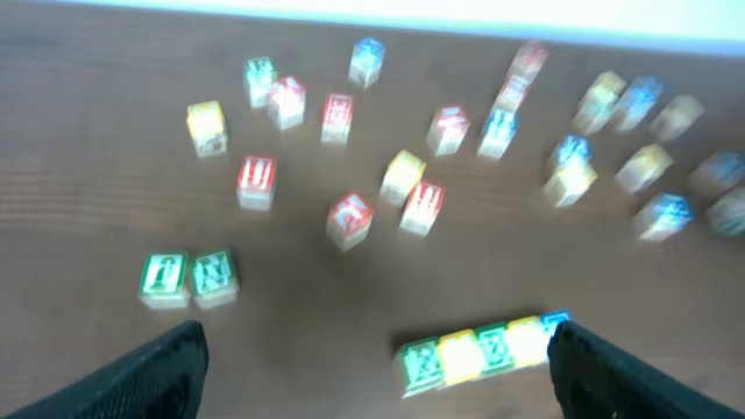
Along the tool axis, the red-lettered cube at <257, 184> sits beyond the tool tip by 25.2 cm.
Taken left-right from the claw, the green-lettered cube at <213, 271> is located 12.8 cm to the left.
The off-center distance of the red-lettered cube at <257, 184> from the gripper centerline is 10.8 cm to the left.
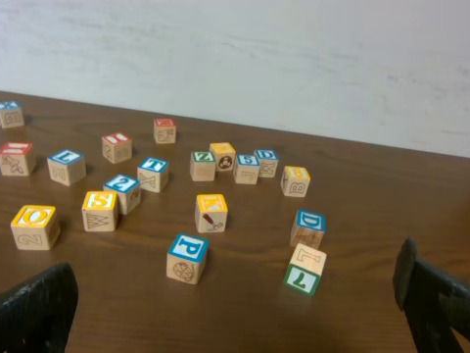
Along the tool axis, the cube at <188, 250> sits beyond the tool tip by 15.7 cm.
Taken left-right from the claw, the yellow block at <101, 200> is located 13.6 cm to the left.
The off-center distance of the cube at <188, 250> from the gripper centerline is 4.1 cm to the left.
